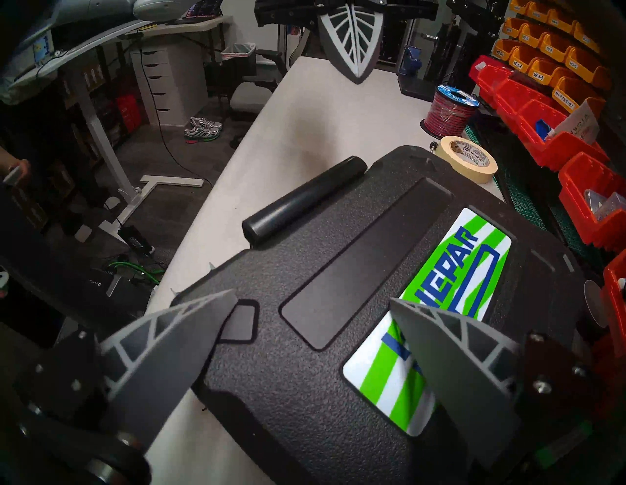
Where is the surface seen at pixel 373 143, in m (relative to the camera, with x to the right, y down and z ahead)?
(0.118, -0.177, 0.423)

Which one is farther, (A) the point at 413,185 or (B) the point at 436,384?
(A) the point at 413,185

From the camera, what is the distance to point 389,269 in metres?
0.127

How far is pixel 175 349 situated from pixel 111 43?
301.3cm

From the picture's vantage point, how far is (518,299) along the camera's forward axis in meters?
0.122

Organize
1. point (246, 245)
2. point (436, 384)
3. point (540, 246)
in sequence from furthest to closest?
point (246, 245) → point (540, 246) → point (436, 384)

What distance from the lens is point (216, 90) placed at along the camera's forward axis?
2.353 metres

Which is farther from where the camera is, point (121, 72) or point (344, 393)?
point (121, 72)

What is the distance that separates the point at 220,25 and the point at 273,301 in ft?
8.262

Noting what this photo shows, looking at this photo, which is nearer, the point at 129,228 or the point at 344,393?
the point at 344,393

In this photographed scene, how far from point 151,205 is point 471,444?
68.65 inches

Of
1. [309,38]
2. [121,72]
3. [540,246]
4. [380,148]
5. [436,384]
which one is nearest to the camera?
[436,384]

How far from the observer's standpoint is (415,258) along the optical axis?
133 millimetres

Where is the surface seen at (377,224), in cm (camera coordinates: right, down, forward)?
(4.2, -1.0, 14.6)

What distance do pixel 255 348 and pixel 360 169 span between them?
0.465 ft

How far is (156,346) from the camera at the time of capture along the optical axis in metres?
0.064

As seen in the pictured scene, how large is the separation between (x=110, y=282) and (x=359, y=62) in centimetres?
99.6

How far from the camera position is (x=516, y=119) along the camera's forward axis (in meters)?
0.330

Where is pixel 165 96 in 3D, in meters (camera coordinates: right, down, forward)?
(-1.200, -1.210, 1.783)

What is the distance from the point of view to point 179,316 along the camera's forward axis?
0.262ft

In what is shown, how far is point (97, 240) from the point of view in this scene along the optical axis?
48.20 inches

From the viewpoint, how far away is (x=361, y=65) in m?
0.130

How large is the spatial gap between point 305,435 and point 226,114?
8.346 feet
